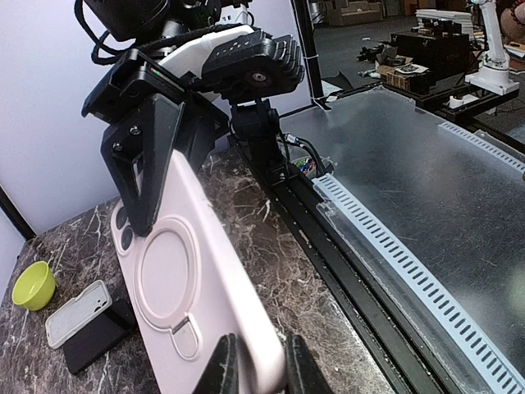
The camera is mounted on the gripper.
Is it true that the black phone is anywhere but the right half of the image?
yes
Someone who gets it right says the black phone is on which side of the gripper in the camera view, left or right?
left
